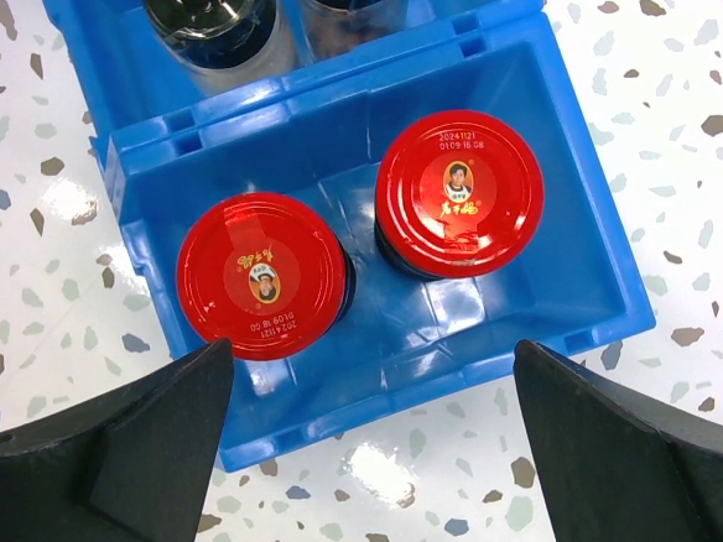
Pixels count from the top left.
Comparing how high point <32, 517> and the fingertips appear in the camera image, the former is lower.
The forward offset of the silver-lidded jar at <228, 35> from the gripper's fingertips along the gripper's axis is 5.7 in.
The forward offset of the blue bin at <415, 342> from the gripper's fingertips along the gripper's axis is 3.9 in.
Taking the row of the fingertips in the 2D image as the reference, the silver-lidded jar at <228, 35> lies above it.
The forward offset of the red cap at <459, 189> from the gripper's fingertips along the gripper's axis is 2.7 in.
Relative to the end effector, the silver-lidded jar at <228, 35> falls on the left.
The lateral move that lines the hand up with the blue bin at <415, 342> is 1.0 in right.
